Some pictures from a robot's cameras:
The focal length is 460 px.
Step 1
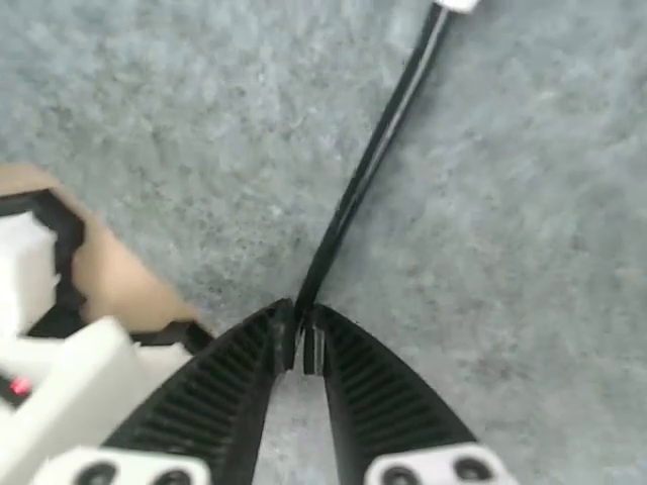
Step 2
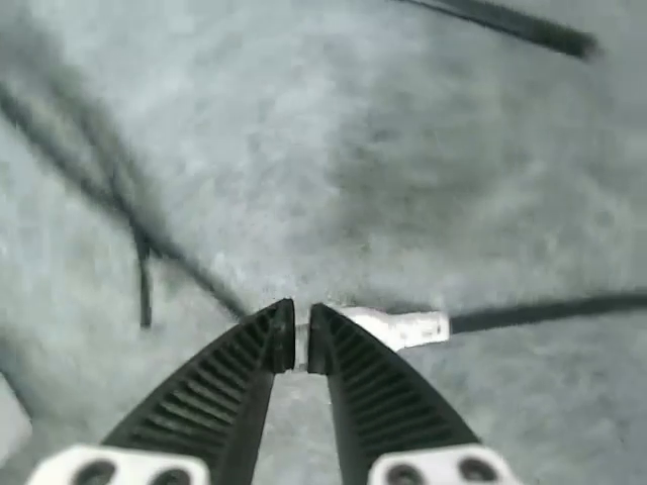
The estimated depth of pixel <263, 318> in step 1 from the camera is five inches.
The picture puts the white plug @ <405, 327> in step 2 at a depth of six inches.
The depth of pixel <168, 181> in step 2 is six inches.
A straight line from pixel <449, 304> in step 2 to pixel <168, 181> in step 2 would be four inches long.
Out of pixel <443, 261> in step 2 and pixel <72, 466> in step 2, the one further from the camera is pixel <443, 261> in step 2.
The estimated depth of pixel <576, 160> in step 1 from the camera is four inches.
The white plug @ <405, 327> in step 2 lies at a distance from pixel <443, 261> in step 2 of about one inch.
